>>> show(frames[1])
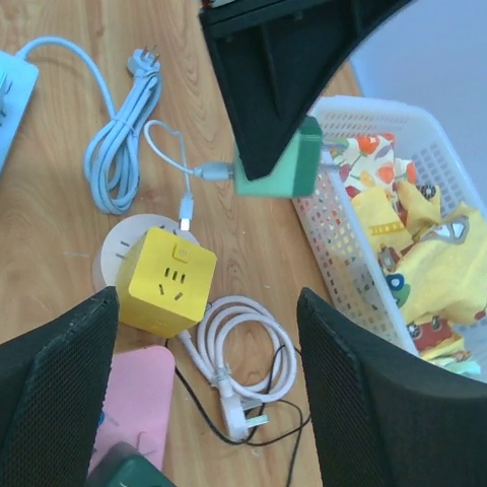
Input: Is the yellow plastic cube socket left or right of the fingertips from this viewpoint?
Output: left
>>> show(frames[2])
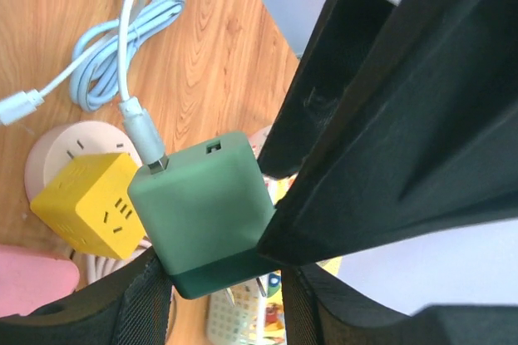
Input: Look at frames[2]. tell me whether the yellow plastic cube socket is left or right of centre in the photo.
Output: left
